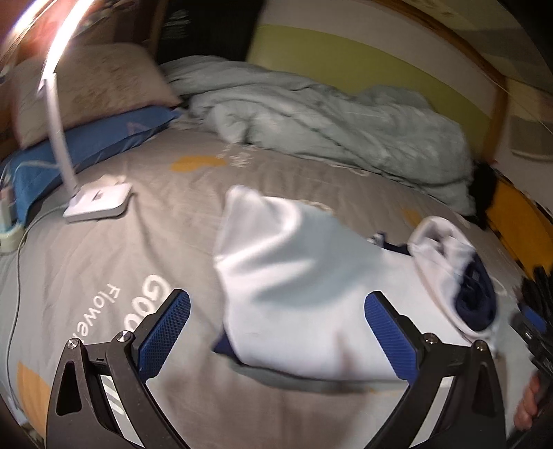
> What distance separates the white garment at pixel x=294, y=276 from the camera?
17.5 centimeters
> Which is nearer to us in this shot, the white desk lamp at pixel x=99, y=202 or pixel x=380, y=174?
The white desk lamp at pixel x=99, y=202
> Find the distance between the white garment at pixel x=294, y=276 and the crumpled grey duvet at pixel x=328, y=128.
52.4 centimeters
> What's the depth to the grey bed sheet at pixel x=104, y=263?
19.3 centimeters
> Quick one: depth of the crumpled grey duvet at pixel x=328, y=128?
55.2 centimeters
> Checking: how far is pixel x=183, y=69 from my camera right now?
57.2 centimeters
